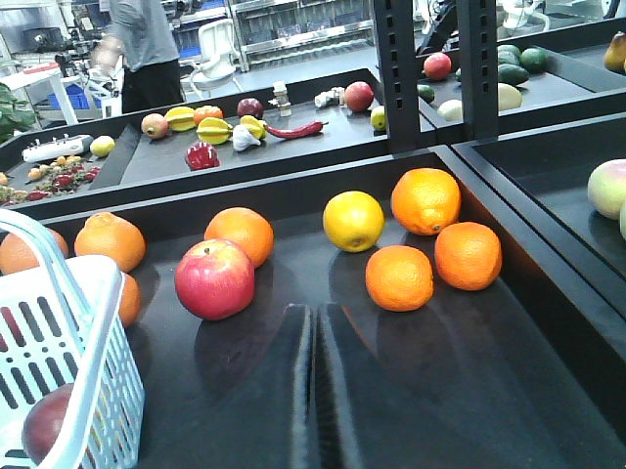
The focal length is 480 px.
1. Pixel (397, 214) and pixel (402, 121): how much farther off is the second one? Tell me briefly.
by 0.120m
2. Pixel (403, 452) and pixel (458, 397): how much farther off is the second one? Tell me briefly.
by 0.368m
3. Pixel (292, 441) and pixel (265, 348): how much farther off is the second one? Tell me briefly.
by 0.467m
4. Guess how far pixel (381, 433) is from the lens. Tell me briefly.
0.066m.
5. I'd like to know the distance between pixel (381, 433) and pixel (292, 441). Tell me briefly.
They're about 0.012m apart.
